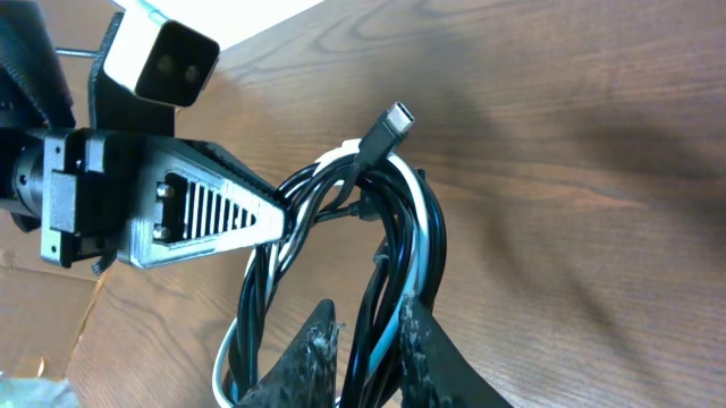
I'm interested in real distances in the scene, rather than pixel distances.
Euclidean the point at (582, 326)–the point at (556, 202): 8.7 cm
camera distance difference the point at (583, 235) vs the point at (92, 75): 6.6 cm
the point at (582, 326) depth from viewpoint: 23.0 cm
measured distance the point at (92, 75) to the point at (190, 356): 43.8 cm
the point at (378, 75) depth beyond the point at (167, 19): 28.7 cm
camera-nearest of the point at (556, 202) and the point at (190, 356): the point at (556, 202)
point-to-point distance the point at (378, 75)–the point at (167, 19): 31.6 cm
